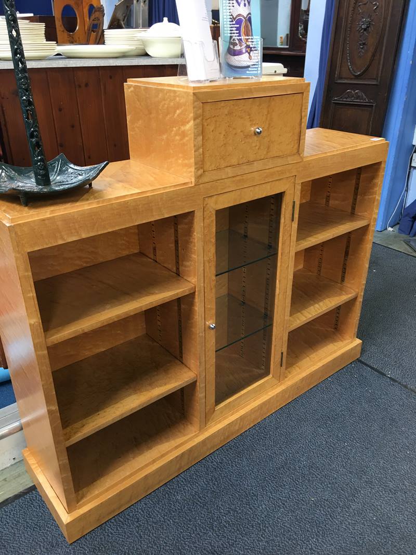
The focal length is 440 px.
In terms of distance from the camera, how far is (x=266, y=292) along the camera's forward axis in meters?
1.62

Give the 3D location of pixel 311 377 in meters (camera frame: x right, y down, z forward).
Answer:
(0.45, 0.43, 1.89)

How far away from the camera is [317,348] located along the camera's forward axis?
1.99 meters

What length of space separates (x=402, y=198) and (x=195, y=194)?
2.84m

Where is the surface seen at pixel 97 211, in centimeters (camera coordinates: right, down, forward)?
(-26, -15, 104)

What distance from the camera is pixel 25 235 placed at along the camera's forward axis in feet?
3.10

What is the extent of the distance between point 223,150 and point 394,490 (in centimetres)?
124

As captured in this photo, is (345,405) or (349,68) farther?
(349,68)

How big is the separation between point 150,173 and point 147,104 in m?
0.20

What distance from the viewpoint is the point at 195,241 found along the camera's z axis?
127 centimetres

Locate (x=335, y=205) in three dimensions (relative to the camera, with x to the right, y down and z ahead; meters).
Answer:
(0.56, -0.32, 1.92)

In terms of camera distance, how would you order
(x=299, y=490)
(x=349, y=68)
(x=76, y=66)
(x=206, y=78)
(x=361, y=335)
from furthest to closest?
(x=349, y=68) → (x=361, y=335) → (x=76, y=66) → (x=299, y=490) → (x=206, y=78)

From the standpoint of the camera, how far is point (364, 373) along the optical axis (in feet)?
6.58

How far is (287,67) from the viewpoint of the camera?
4715 millimetres

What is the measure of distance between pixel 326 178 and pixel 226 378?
3.16 feet

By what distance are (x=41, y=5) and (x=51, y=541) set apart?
264 inches

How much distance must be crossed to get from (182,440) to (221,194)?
85 cm

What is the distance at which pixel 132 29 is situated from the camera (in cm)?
192

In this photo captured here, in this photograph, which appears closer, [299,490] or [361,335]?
[299,490]

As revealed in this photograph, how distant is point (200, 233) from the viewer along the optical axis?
4.14 feet

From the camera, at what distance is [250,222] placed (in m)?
1.49

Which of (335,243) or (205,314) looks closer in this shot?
(205,314)

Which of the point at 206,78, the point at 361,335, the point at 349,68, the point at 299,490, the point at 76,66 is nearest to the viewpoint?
the point at 206,78
